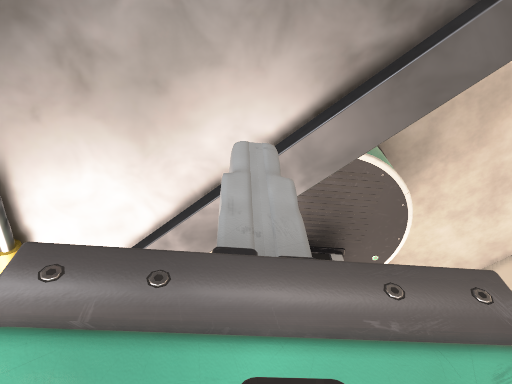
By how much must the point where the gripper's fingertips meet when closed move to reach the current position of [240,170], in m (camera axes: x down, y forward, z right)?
(0.006, -0.029, -0.004)

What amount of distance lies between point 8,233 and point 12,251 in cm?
2.1

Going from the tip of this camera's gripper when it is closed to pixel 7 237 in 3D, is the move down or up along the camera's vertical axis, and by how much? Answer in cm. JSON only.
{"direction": "down", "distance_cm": 6.1}

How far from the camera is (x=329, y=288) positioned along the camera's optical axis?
7.4 centimetres

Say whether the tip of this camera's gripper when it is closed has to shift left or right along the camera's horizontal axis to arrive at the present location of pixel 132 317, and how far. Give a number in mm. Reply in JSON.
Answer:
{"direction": "left", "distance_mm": 21}

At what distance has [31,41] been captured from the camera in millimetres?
264

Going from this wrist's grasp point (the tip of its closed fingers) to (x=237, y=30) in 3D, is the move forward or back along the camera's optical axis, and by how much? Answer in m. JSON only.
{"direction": "forward", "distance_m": 0.102}

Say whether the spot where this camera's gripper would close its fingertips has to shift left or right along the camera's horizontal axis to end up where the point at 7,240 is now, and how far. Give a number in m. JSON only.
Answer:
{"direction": "left", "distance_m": 0.249}

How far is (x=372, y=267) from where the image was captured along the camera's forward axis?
81mm

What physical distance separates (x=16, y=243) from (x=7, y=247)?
0.043 feet

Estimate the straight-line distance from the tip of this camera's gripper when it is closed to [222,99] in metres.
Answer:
0.150

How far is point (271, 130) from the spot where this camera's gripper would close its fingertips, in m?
0.157

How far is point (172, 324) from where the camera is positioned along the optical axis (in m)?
0.063

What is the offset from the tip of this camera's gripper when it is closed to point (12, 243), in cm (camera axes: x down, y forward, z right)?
(6.8, 19.4, -24.9)

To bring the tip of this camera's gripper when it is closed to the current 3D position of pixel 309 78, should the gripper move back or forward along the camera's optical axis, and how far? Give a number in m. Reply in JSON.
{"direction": "forward", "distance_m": 0.126}

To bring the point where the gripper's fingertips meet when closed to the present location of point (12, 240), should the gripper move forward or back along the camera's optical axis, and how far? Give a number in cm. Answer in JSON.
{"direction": "forward", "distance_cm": 19.3}

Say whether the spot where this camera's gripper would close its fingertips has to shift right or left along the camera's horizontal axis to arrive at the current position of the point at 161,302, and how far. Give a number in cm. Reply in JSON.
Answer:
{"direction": "left", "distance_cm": 1.6}

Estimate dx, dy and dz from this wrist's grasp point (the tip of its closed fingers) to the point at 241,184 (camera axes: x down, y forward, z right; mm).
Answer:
(12, -38, -4)

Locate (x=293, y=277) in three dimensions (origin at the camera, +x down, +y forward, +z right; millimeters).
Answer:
(19, 76, 8)
